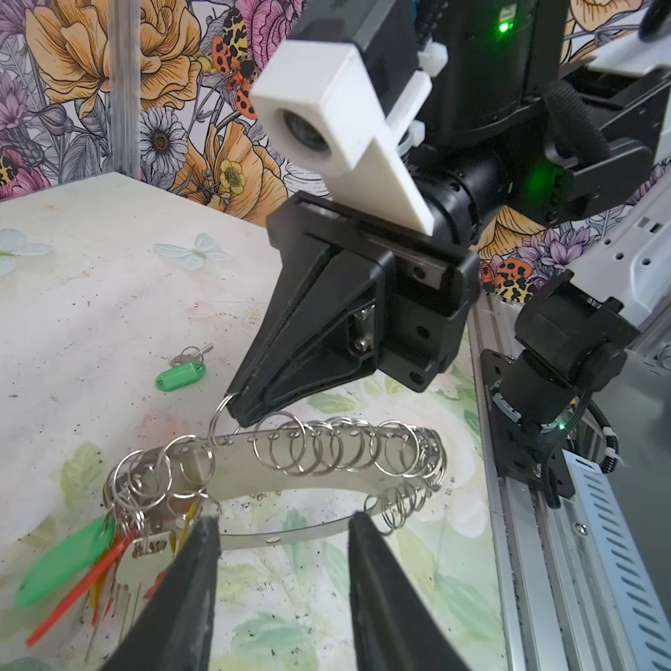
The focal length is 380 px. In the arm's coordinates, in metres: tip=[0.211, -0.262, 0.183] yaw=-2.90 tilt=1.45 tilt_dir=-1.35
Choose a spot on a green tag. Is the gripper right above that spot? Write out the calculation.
Green tag: at (182, 373)
Spot straight below the gripper: below the picture
Gap right in the picture ~ -0.066 m
Gap up in the picture ~ 0.231 m
Picture right, in the arm's axes = (cos(yaw), sin(yaw)) = (cos(-2.90), sin(-2.90)) = (-0.971, -0.239)
Picture up, in the arm's axes = (-sin(yaw), cos(yaw)) = (0.239, -0.971)
Move = gap right * picture right + gap up * picture up = -0.066 * (-0.971, -0.239) + 0.231 * (0.239, -0.971) = (0.119, -0.209) m
New position = tip + move = (0.211, -0.262) + (0.119, -0.209) = (0.330, -0.471) m
Length of the move = sqrt(0.119**2 + (-0.209)**2) = 0.241 m
Lined up (within 0.02 m)? 0.241 >= 0.02, so no
